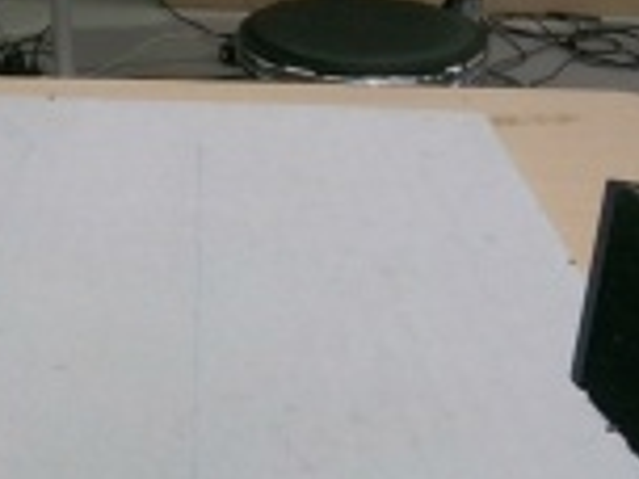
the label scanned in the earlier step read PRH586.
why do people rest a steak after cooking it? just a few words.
so it keeps its juices

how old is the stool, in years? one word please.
unknown

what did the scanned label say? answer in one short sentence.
the label said PRH586.

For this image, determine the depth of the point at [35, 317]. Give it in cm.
Around 27.0 cm.

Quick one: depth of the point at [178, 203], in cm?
Around 34.0 cm.

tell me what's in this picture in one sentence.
a pale sheet lies on a light wooden table, with a round dark stool and some cables behind it and a black object at the right edge.

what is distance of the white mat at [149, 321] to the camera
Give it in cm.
Around 27.6 cm.

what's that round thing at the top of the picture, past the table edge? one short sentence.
it looks like the dark padded seat of a stool.

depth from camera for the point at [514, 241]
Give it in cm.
Around 34.0 cm.

